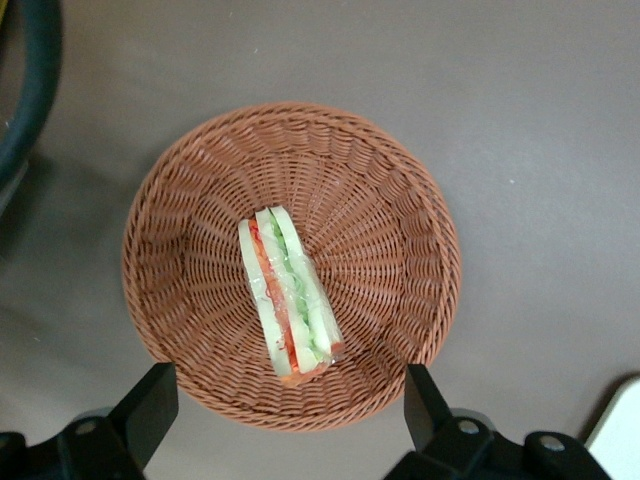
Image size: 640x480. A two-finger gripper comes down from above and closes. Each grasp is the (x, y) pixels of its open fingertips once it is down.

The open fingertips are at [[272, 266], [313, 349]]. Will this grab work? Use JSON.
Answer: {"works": false, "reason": "finger_hits_object"}

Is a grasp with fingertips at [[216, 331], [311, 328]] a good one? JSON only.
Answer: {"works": false, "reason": "finger_hits_object"}

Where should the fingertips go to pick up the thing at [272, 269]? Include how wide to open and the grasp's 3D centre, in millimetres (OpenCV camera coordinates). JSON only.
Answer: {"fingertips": [[245, 326], [340, 284]], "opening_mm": 82, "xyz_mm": [-23, 47, 298]}

